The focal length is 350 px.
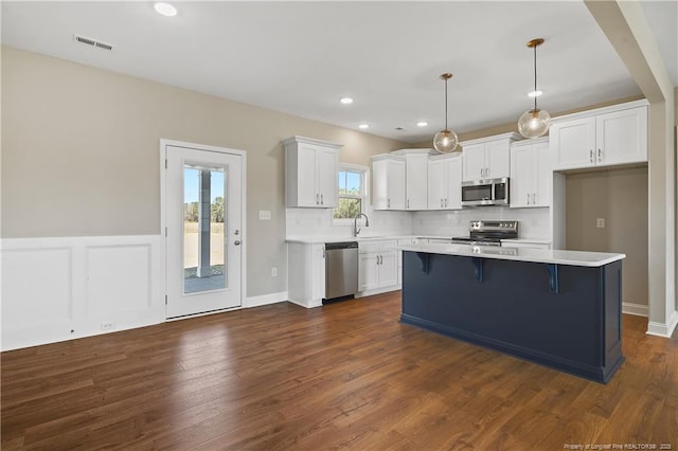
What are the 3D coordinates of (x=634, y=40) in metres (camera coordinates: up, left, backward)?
(1.24, -1.98, -2.38)

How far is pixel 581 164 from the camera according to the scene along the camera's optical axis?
4348 mm

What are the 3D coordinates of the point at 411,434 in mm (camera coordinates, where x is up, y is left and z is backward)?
(-1157, -401, -1962)

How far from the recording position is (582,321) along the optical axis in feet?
8.86

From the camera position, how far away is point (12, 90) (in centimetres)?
321

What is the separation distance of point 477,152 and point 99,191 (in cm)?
514

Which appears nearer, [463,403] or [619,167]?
[463,403]

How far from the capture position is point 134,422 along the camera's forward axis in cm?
208

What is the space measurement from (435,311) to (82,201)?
3.77 meters

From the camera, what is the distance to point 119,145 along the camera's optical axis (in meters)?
3.77

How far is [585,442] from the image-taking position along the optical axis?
1.89 metres

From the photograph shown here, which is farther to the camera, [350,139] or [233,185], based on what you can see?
[350,139]

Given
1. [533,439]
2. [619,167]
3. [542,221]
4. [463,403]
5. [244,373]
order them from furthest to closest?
[542,221]
[619,167]
[244,373]
[463,403]
[533,439]

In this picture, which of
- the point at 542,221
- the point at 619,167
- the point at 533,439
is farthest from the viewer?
the point at 542,221

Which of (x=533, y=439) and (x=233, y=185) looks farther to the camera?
(x=233, y=185)

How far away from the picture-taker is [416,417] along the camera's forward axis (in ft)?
6.98

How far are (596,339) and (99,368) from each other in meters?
3.84

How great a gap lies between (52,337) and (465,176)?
5.72 m

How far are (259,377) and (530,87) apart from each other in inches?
165

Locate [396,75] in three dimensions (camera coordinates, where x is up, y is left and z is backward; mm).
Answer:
(1616, -622, -3824)

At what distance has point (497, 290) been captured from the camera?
3.22m

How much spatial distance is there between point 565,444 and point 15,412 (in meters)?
3.21

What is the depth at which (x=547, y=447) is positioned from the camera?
1840 mm
